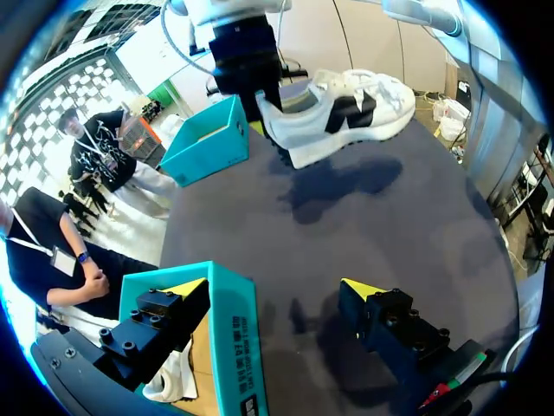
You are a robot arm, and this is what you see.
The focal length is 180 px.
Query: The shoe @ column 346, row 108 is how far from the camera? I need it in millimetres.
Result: 221mm
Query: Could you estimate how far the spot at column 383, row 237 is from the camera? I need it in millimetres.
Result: 322mm
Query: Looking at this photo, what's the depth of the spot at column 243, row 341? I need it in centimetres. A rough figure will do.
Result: 25cm
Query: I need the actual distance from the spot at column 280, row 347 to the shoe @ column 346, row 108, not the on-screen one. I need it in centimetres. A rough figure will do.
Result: 41cm
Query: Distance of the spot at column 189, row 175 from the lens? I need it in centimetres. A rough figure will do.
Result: 62cm
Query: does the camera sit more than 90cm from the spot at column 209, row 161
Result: nope
